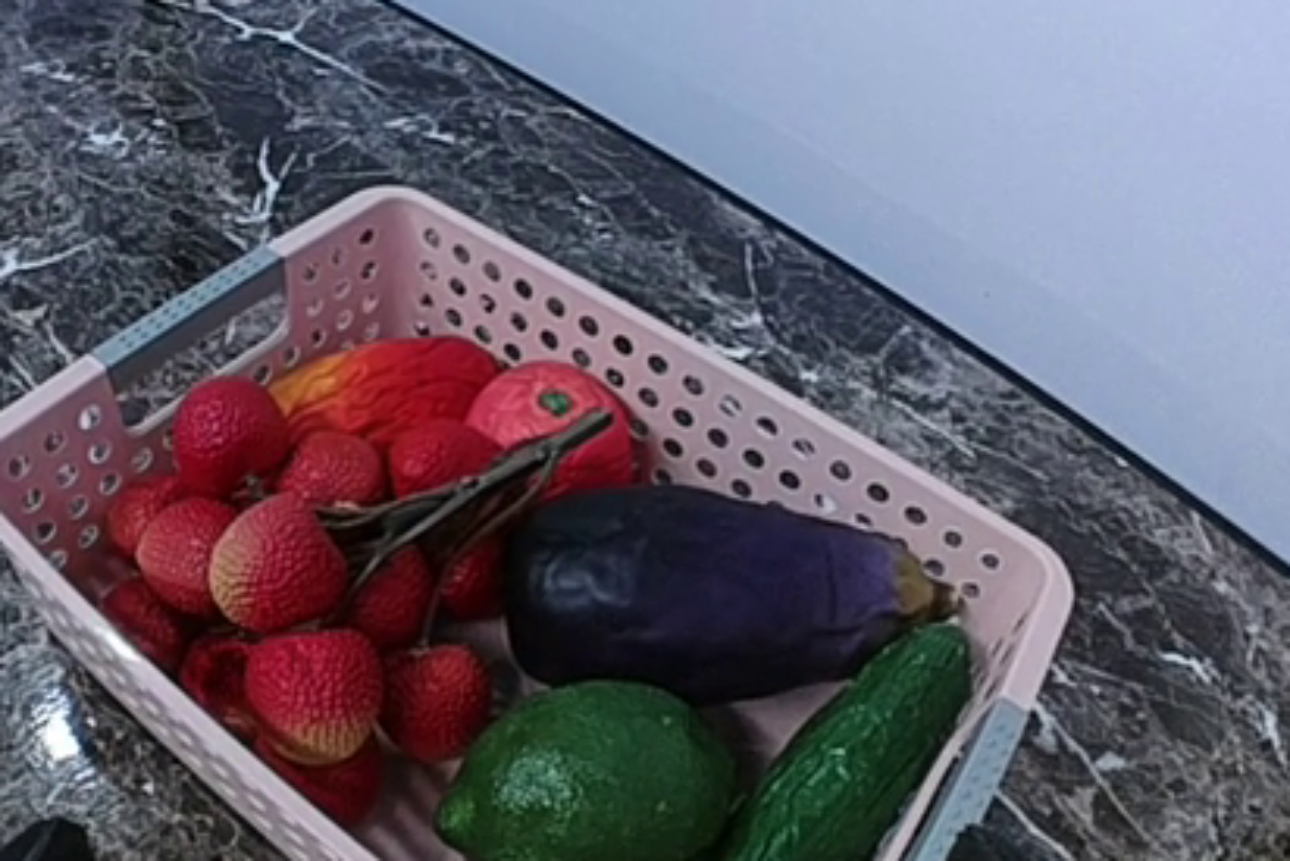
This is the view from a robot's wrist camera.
For a loop over y counting up from 0 in top-left-origin pixel coordinates, which is reached first, the purple eggplant or the cucumber? Answer: the purple eggplant
If the centre marker had to be moved to sit on the basket located at (42,477), should the marker go right or left? Answer: left
